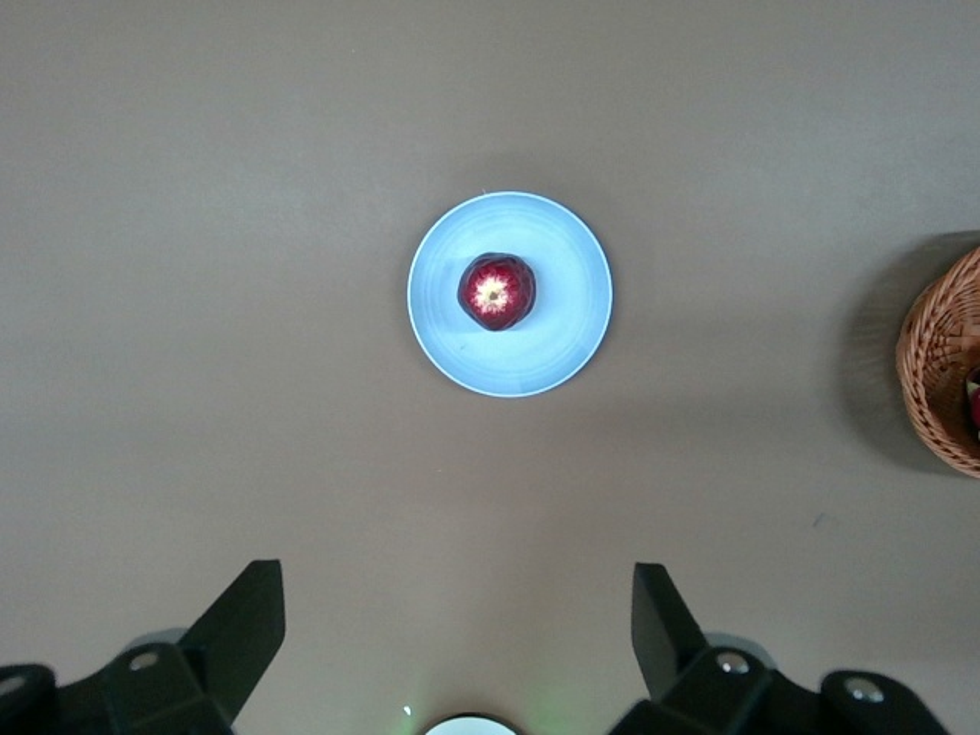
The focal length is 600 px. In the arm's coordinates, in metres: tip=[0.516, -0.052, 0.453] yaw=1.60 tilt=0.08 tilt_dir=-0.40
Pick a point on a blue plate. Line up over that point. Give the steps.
Blue plate: pixel (529, 359)
Where the gripper would land: (500, 363)
Error right in the picture ≈ 0.029 m
Error up in the picture ≈ 0.004 m
Picture right, in the arm's axes = (cos(yaw), sin(yaw)) = (cos(1.60), sin(1.60)) = (-0.029, 1.000)
Picture up, in the arm's axes = (-sin(yaw), cos(yaw)) = (-1.000, -0.029)
Move = error right * picture right + error up * picture up = 0.029 * (-0.029, 1.000) + 0.004 * (-1.000, -0.029) = (-0.005, 0.029) m
Target = tip + move = (0.516, -0.052) + (-0.005, 0.029) = (0.511, -0.023) m
Length of the move = sqrt((-0.005)^2 + 0.029^2) = 0.029 m
Lined up to begin with (within 0.02 m)? 0.029 >= 0.02, so no
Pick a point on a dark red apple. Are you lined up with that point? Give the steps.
Dark red apple: pixel (495, 294)
Where the gripper would land: (500, 363)
Error right in the picture ≈ -0.002 m
Error up in the picture ≈ 0.072 m
Picture right, in the arm's axes = (cos(yaw), sin(yaw)) = (cos(1.60), sin(1.60)) = (-0.029, 1.000)
Picture up, in the arm's axes = (-sin(yaw), cos(yaw)) = (-1.000, -0.029)
Move = error right * picture right + error up * picture up = -0.002 * (-0.029, 1.000) + 0.072 * (-1.000, -0.029) = (-0.072, -0.004) m
Target = tip + move = (0.516, -0.052) + (-0.072, -0.004) = (0.444, -0.056) m
Length of the move = sqrt((-0.072)^2 + (-0.004)^2) = 0.072 m
Lined up (within 0.02 m)? 0.072 >= 0.02, so no
